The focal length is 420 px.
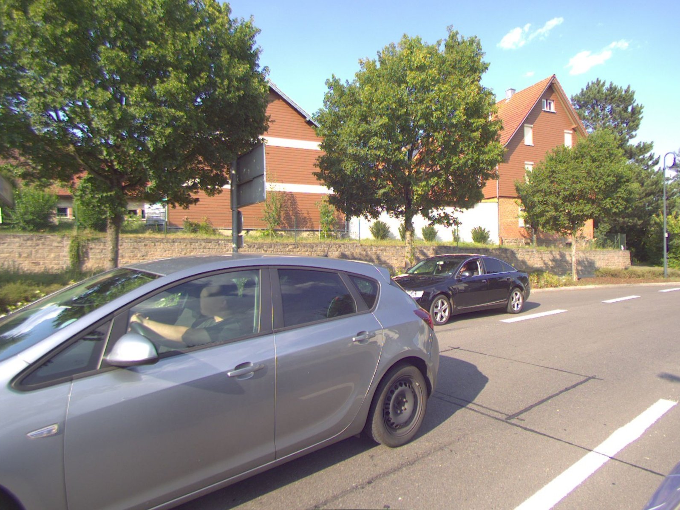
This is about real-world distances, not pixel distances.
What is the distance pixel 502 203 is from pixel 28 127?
27.9 m

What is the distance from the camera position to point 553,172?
65.1ft

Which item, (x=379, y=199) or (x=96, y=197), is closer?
(x=96, y=197)

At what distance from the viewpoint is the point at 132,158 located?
963cm

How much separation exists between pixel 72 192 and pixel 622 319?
12.6 meters

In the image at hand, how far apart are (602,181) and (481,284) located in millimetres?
12871

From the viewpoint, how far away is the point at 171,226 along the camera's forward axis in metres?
22.4

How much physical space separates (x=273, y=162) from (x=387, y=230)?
7911 mm

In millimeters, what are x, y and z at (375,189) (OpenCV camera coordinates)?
(1211, -2096, 14050)

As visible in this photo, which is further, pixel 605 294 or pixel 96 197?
pixel 605 294

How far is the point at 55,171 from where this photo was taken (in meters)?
10.6

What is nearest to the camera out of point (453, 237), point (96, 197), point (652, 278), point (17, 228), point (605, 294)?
point (96, 197)

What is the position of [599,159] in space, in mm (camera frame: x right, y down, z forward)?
(11714, -4165, 18592)

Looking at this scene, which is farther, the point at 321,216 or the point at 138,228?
the point at 321,216

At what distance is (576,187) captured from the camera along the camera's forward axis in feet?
60.3

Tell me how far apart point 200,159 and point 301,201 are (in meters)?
14.1

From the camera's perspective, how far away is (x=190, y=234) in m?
20.5

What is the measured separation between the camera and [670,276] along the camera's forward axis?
73.3 feet

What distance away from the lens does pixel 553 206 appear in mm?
19473

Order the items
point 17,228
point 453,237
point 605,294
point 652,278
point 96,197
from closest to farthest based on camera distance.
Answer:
point 96,197
point 605,294
point 17,228
point 652,278
point 453,237

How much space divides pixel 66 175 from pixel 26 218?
8479mm

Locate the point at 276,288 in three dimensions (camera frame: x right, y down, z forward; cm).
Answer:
(-41, 21, 275)

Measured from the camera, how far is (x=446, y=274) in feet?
30.4
